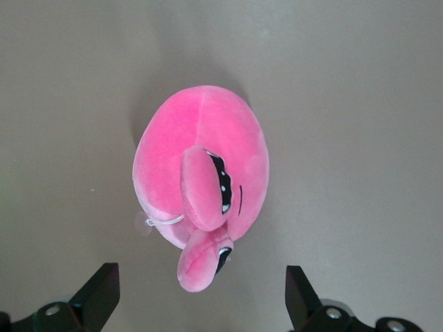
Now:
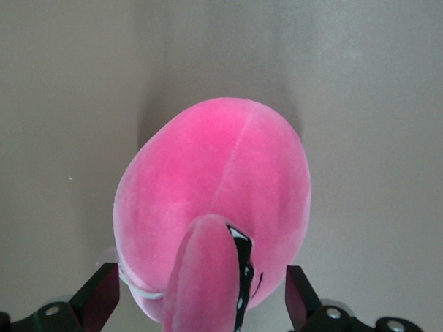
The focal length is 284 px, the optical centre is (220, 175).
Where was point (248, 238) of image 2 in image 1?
[219, 157]
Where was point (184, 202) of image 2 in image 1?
[178, 154]
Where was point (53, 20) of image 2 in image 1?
[47, 75]
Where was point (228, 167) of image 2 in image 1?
[198, 127]
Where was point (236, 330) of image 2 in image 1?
[226, 204]
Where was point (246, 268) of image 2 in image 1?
[222, 172]
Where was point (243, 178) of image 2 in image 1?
[209, 130]
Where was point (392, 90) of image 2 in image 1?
[297, 49]
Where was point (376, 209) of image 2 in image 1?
[319, 135]
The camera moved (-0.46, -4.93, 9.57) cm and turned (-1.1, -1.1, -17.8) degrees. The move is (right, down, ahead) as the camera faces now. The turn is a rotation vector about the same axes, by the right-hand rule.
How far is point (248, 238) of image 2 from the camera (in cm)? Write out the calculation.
In image 1: (219, 157)
Lens distortion: small
Without the rotation = (219, 157) rotated by (1.1, 1.1, 17.8) degrees = (231, 153)
Disparity in y = 153 − 238 = -85 px
Pixels from centre = 153 − 175 = -22 px
Depth = (focal length × move down − pixels from centre × move ahead) ÷ disparity = (284 × (-4.93) − (-22) × 9.57) ÷ (-85) = (-1400.12 − (-210.54)) ÷ (-85) = -1189.58 ÷ (-85) = 14.0 cm
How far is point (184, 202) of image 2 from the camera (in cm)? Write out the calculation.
In image 1: (178, 154)
Lens distortion: small
Without the rotation = (178, 154) rotated by (1.1, 1.1, 17.8) degrees = (193, 138)
Disparity in y = 138 − 202 = -64 px
Pixels from centre = 138 − 175 = -37 px
Depth = (focal length × move down − pixels from centre × move ahead) ÷ disparity = (284 × (-4.93) − (-37) × 9.57) ÷ (-64) = (-1400.12 − (-354.09)) ÷ (-64) = -1046.03 ÷ (-64) = 16.3 cm
